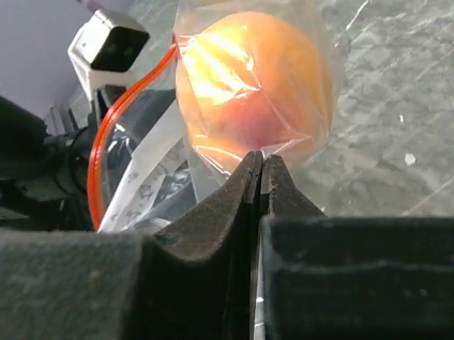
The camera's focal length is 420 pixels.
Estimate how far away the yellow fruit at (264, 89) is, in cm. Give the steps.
True span ≈ 6.7 cm
Edges: (177, 96), (331, 85)
Span in the image = √((331 - 177)² + (96 - 85)²) = 154 px
Depth = focal length · true span / span in the image = 420 · 6.7 / 154 = 18.3 cm
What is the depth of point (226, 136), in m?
0.169
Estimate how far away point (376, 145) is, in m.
0.279
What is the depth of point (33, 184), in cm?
32.5
